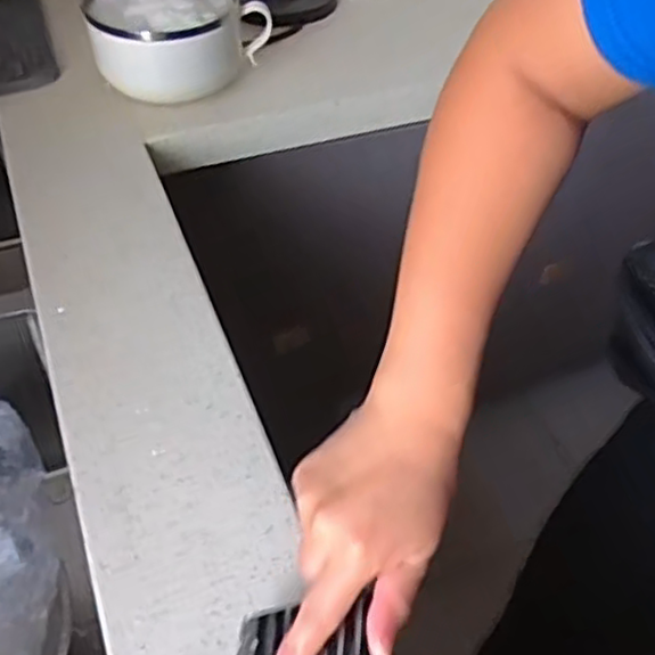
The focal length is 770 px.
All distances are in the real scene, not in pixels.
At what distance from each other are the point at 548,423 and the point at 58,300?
0.73 metres

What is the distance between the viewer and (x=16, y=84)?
2.588 ft

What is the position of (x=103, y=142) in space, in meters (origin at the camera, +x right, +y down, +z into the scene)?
(-0.208, -0.172, 0.736)

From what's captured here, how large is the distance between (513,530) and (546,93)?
803mm

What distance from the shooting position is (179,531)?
46.7 centimetres

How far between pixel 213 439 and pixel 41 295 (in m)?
0.19

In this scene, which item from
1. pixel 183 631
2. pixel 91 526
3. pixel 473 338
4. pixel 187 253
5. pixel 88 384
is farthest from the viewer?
pixel 187 253

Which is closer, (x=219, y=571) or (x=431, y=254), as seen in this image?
(x=431, y=254)

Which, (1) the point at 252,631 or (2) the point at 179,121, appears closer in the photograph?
(1) the point at 252,631

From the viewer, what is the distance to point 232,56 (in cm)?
77.8

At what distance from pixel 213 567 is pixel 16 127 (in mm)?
494

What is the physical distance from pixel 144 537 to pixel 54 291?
225mm

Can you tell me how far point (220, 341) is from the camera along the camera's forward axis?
56.3 centimetres

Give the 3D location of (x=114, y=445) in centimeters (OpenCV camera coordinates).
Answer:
(-13.7, 7.7, 51.0)

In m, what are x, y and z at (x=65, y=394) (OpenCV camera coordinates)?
(-0.177, 0.046, 0.536)

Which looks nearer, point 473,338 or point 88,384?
point 473,338

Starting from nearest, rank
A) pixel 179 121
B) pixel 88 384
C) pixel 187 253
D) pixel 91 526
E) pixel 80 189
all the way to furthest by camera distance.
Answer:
1. pixel 91 526
2. pixel 88 384
3. pixel 187 253
4. pixel 80 189
5. pixel 179 121

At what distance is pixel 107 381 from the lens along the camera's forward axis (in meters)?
0.55

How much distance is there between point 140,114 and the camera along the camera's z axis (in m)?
0.76

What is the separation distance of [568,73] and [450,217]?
0.09 metres

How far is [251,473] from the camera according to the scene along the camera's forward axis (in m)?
0.49

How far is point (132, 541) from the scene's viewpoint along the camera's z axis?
46.4cm

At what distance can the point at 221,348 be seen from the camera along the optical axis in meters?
0.56
